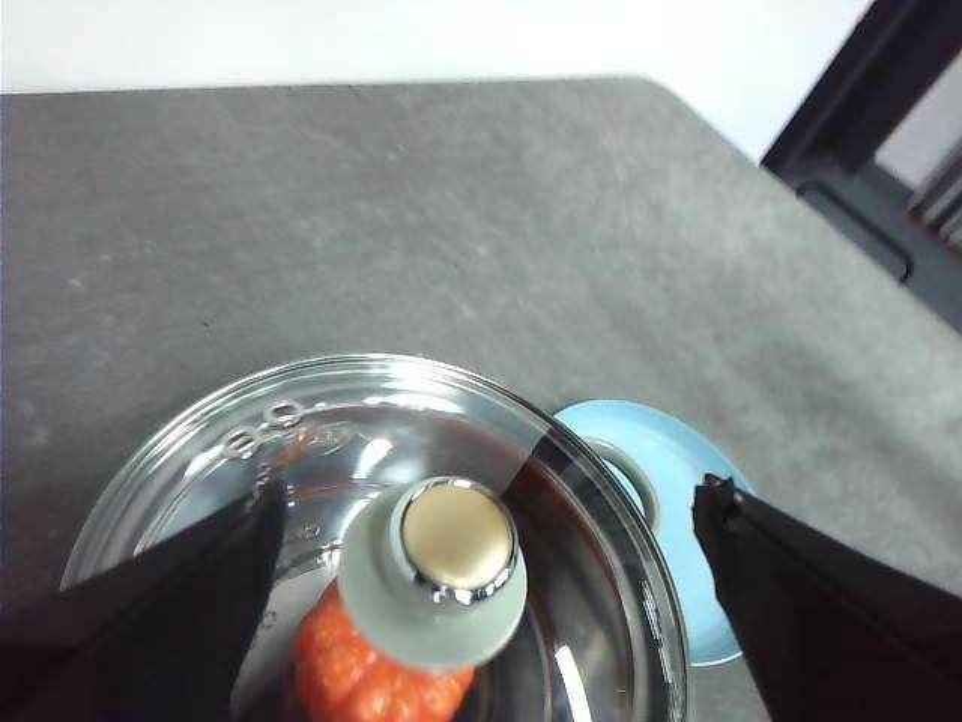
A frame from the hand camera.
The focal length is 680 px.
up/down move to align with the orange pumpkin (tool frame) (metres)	down 0.146
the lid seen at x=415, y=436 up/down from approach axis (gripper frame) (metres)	down 0.087
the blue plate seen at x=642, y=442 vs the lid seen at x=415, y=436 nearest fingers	lid
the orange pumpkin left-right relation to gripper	left
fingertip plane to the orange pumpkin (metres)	0.098
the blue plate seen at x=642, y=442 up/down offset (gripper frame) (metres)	down 0.182
